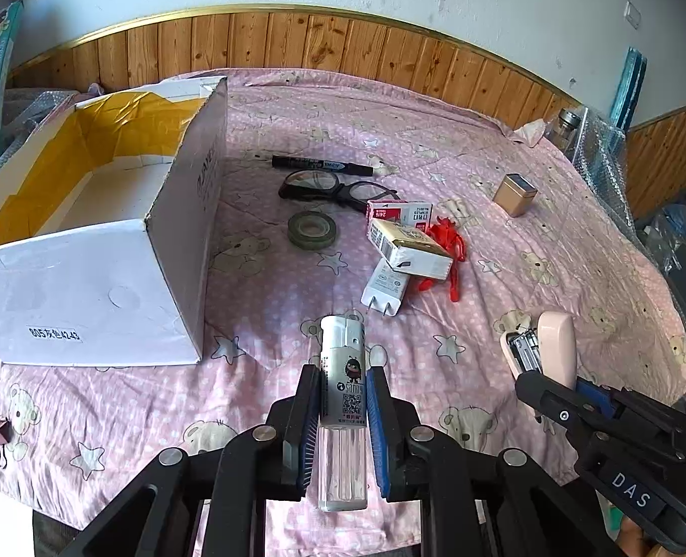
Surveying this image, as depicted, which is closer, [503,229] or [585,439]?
[585,439]

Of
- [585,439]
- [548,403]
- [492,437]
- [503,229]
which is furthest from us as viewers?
[503,229]

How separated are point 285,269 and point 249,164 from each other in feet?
0.66

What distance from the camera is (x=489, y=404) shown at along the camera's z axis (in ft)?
0.66

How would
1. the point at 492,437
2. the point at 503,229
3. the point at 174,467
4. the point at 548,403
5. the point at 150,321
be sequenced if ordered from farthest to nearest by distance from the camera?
the point at 503,229 → the point at 492,437 → the point at 150,321 → the point at 548,403 → the point at 174,467

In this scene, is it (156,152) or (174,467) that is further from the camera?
(156,152)

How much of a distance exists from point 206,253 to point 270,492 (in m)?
0.21

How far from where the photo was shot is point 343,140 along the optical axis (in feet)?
1.52

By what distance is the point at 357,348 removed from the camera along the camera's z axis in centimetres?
12.5

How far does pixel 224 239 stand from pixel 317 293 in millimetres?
106

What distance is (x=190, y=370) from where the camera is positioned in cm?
18.6

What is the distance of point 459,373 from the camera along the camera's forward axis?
0.716 feet

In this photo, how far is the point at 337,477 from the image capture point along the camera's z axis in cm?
10.2

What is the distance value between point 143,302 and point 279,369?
10.0 centimetres

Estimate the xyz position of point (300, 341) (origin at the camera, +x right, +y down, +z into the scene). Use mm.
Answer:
(-30, 45, 217)

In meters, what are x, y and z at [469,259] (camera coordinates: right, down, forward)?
(0.136, -0.022, 0.314)

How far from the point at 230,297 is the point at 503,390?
230mm

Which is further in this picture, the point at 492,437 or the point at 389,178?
the point at 389,178

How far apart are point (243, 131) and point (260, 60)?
0.31m

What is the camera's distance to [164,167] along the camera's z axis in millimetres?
350

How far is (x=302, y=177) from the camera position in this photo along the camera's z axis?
0.35 m

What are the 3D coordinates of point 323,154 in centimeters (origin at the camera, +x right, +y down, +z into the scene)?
(-2.8, -17.8, 41.7)

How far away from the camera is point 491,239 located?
356mm
